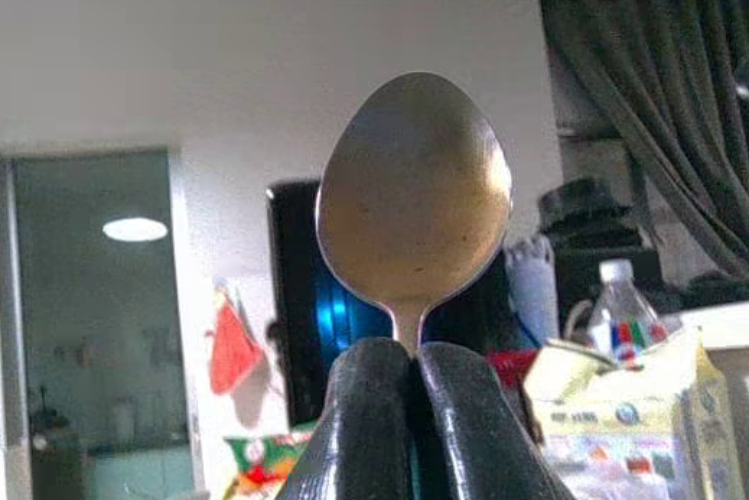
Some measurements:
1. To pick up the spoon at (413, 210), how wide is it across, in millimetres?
Approximately 47 millimetres.
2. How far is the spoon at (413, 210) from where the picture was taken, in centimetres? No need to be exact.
Its depth is about 13 centimetres.
